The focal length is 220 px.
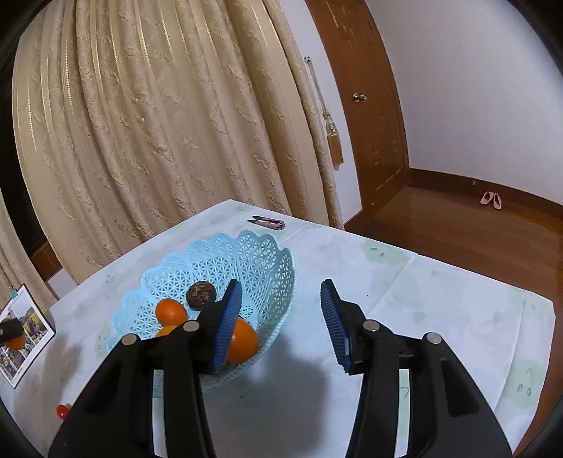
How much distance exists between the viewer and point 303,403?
0.122 metres

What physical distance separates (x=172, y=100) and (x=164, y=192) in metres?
0.344

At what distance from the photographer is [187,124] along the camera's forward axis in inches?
26.51

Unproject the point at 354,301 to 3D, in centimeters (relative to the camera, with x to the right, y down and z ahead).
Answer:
(7.3, 6.7, 19.3)

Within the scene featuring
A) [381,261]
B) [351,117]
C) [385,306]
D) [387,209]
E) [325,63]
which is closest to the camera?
[385,306]

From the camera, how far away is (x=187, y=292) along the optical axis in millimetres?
238

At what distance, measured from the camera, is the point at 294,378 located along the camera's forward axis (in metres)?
0.143

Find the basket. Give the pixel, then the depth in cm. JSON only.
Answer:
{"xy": [246, 254], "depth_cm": 26.1}

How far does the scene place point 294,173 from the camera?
0.894 metres

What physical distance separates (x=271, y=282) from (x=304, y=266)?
0.057 m

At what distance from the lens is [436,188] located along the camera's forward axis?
1.809 metres

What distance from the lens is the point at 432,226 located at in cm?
136.4

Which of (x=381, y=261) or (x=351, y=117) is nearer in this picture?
(x=381, y=261)

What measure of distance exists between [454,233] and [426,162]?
939mm

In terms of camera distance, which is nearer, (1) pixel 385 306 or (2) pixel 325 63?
(1) pixel 385 306

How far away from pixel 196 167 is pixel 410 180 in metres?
2.200

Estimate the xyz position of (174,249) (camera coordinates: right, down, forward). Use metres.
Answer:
(-0.218, 0.039, 0.411)

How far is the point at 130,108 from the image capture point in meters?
0.506
